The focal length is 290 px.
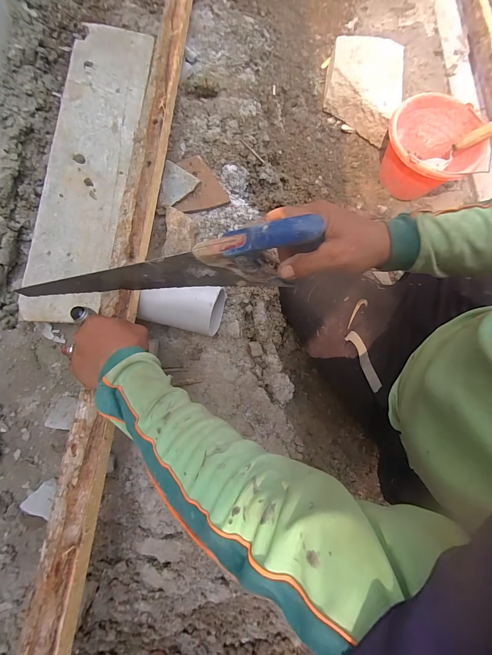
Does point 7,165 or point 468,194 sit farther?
point 468,194

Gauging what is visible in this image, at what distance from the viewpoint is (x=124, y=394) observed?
0.335 meters

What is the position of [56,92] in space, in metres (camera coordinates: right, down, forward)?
(-0.430, -0.534, 0.657)

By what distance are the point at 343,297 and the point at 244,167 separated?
378 millimetres

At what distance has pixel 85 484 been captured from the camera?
0.359m

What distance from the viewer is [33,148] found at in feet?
2.002

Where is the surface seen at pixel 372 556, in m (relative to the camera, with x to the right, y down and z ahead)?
(0.072, 0.130, 0.164)

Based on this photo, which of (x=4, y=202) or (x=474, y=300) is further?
(x=4, y=202)

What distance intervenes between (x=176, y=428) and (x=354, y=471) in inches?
20.46

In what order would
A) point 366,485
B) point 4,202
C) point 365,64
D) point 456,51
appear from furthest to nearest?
1. point 456,51
2. point 365,64
3. point 366,485
4. point 4,202

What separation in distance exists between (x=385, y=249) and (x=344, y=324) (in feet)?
0.783

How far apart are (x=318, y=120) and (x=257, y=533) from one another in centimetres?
104.7

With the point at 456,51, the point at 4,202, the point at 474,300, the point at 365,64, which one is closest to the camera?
the point at 474,300

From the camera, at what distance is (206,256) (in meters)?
0.327

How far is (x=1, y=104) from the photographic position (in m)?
0.580

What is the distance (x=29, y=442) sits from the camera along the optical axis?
532 millimetres

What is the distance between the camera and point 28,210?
59.4 centimetres

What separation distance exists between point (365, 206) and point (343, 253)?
2.163 feet

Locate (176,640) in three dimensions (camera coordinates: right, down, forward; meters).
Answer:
(-0.131, 0.591, 0.544)

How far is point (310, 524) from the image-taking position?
0.195m

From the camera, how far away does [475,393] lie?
0.767 feet

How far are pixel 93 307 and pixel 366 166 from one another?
2.829 feet

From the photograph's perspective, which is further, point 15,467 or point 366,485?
point 366,485
